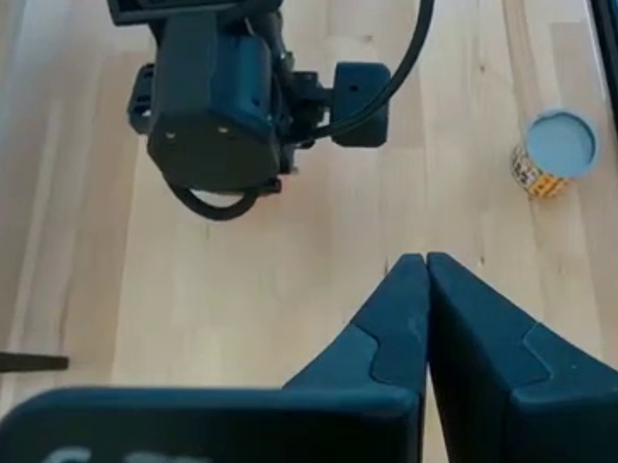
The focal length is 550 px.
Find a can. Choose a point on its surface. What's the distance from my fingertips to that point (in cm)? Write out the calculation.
Where the fingertips would meet: pixel (419, 279), depth: about 11.0 cm
Can: pixel (554, 158), depth: about 48.1 cm
Ahead = object depth - fingertip depth = 48.1 - 11.0 = 37.1 cm
Right of the fingertips: about 15.3 cm
Down from the fingertips: about -4.0 cm
Total distance = sqrt(ahead^2 + right^2 + down^2) = sqrt(37.1^2 + 15.3^2 + (-4.0)^2) = 40.3 cm
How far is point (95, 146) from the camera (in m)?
0.541
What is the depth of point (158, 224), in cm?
51.6
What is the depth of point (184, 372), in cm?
47.4
